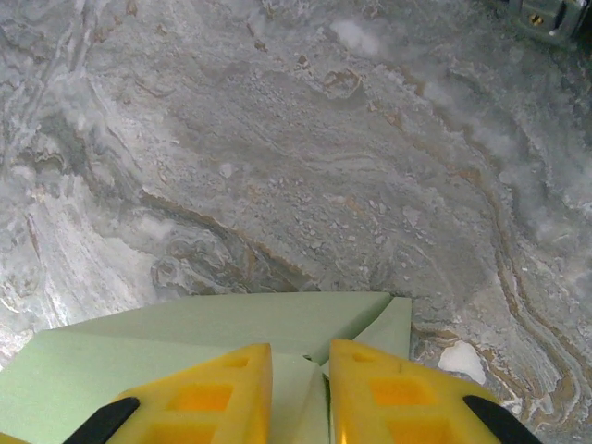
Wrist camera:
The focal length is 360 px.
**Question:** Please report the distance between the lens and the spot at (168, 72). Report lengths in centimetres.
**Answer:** 27.0 cm

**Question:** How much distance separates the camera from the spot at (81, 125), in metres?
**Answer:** 0.325 m

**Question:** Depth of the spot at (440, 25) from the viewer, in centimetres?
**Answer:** 17.7 cm

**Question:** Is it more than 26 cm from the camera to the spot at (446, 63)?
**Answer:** no

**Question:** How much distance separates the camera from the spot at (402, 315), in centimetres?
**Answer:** 17.7 cm

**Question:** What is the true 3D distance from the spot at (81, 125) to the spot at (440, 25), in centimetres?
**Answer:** 30.5 cm

